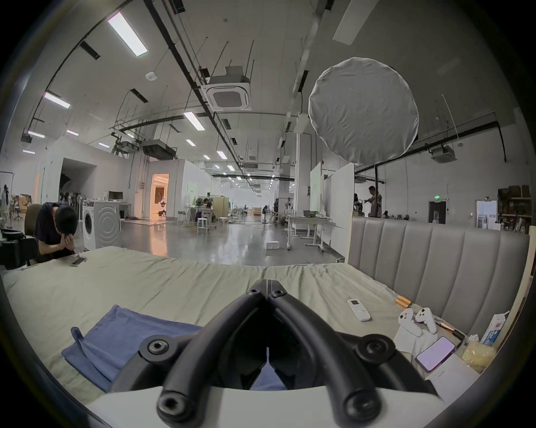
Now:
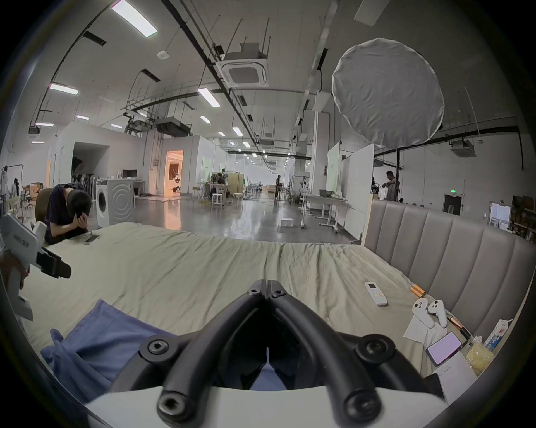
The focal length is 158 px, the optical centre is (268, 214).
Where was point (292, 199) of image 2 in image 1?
[277, 221]
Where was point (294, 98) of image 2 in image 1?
[276, 120]
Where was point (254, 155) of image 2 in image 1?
[238, 178]
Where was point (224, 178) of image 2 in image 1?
[210, 202]
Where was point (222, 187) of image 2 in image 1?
[208, 211]
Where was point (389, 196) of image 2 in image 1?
[372, 210]
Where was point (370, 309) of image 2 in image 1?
[352, 325]
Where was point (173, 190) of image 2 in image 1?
[159, 214]
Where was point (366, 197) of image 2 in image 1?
[348, 215]
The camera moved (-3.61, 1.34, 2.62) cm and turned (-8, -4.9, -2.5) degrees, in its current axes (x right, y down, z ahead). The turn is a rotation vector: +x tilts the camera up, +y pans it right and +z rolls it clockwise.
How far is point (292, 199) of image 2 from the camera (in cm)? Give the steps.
In image 1: (277, 221)
Lens distortion: small
With the camera's turn undone = (277, 221) rotated by (8, 4.9, 2.5) degrees = (291, 200)
Shift in x = 291 - 292 = -1 px, too small to triangulate
Estimated depth ≈ 706.7 cm
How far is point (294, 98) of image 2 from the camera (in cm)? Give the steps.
In image 1: (276, 120)
Lens distortion: too large to triangulate
Estimated depth ≈ 545.0 cm
